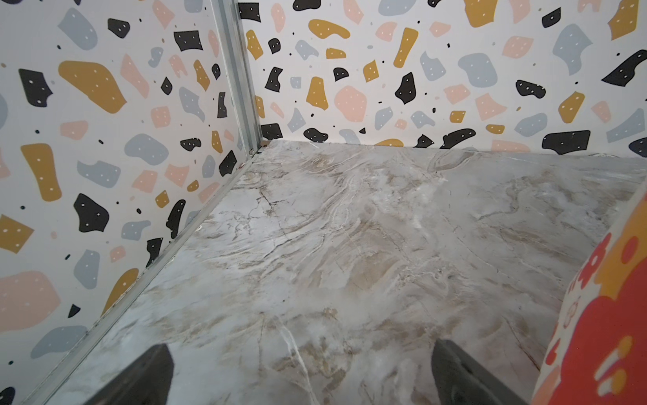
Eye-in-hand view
[request] depth of pixel (223,224)
[reply] 0.325 m
[request] If I'm looking through this camera, how far away is pixel (410,339)?
[reply] 0.209 m
[request] how far is it pixel (237,144) to pixel (229,63)
[reply] 0.137 m
[request] Between pixel (145,259) and pixel (223,224), how far is it?
[reply] 0.123 m
[request] Order pixel (145,259) and pixel (229,63) by distance to the camera: which is closest?
[reply] pixel (145,259)
[request] Roughly how much farther back than pixel (603,313) is pixel (237,144)?
[reply] 0.398 m
